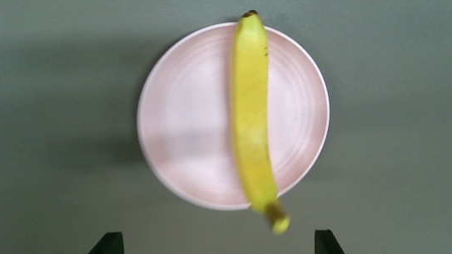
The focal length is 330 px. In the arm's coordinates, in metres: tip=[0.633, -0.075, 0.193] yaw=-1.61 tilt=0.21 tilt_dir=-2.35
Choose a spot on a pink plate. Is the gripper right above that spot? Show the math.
Pink plate: at (184, 115)
Spot straight below the gripper: (201, 131)
Error right in the picture ~ -0.017 m
Error up in the picture ~ 0.018 m
Picture right, in the arm's axes = (cos(yaw), sin(yaw)) = (cos(-1.61), sin(-1.61)) = (-0.039, -0.999)
Picture up, in the arm's axes = (-sin(yaw), cos(yaw)) = (0.999, -0.039)
Move = error right * picture right + error up * picture up = -0.017 * (-0.039, -0.999) + 0.018 * (0.999, -0.039) = (0.019, 0.016) m
Target = tip + move = (0.633, -0.075) + (0.019, 0.016) = (0.652, -0.059) m
Length of the move = sqrt(0.019**2 + 0.016**2) = 0.025 m
Lined up (within 0.02 m)? 0.025 >= 0.02, so no
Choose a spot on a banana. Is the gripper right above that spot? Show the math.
Banana: at (249, 85)
Spot straight below the gripper: (201, 131)
Error right in the picture ~ 0.049 m
Error up in the picture ~ 0.048 m
Picture right, in the arm's axes = (cos(yaw), sin(yaw)) = (cos(-1.61), sin(-1.61)) = (-0.039, -0.999)
Picture up, in the arm's axes = (-sin(yaw), cos(yaw)) = (0.999, -0.039)
Move = error right * picture right + error up * picture up = 0.049 * (-0.039, -0.999) + 0.048 * (0.999, -0.039) = (0.046, -0.051) m
Target = tip + move = (0.633, -0.075) + (0.046, -0.051) = (0.679, -0.126) m
Length of the move = sqrt(0.046**2 + (-0.051)**2) = 0.069 m
Lined up (within 0.02 m)? 0.069 >= 0.02, so no
